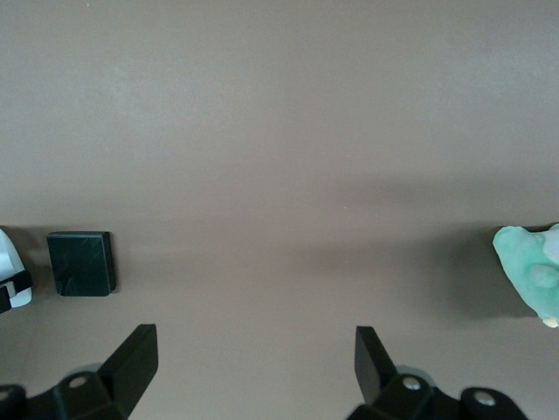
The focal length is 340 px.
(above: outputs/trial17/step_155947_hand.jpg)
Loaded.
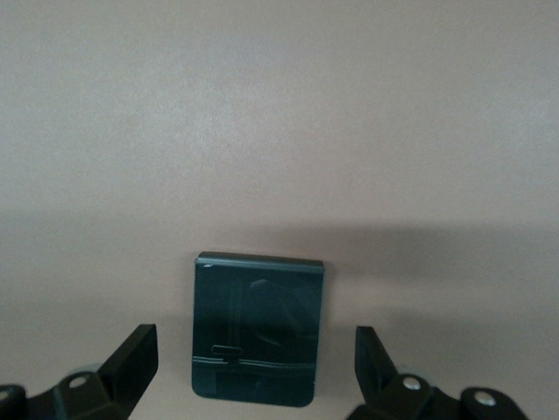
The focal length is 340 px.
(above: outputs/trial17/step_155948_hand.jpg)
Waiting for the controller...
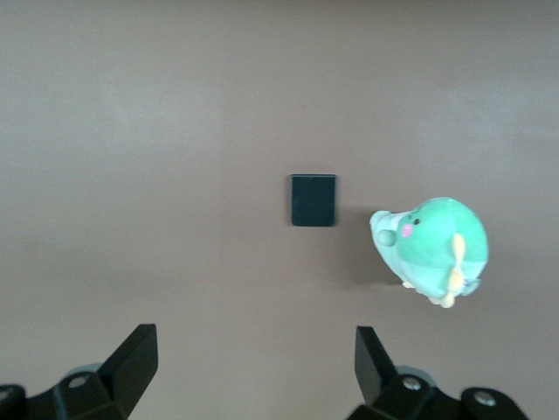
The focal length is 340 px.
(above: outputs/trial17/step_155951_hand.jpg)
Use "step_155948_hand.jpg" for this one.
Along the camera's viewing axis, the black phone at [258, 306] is 19 cm out.
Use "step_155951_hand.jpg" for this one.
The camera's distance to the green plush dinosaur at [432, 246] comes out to 39 cm.
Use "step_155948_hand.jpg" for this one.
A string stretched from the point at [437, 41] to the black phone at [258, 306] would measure 18 cm.
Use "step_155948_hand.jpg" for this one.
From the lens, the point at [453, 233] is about 19 cm away.
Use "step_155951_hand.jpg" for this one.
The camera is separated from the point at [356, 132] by 55 cm.
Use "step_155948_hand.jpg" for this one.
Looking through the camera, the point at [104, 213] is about 20 cm away.
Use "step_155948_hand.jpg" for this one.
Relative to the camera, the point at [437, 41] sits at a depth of 18 cm.
